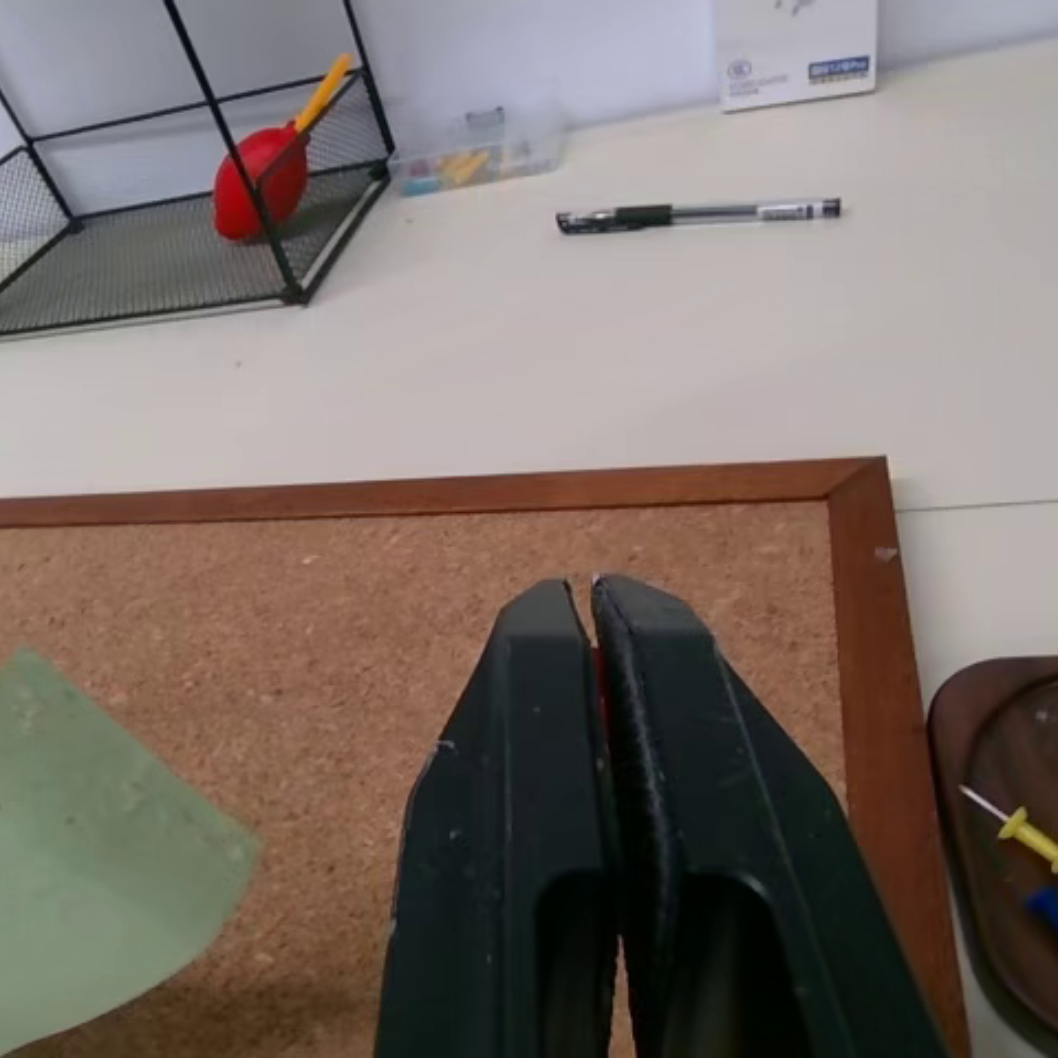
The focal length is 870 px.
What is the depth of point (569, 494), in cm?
28.8
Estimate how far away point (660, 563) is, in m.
0.26
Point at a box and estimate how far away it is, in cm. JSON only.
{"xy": [781, 49], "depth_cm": 49.4}
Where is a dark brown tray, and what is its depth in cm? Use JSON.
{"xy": [1037, 732], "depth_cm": 19.4}
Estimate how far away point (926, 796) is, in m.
0.19
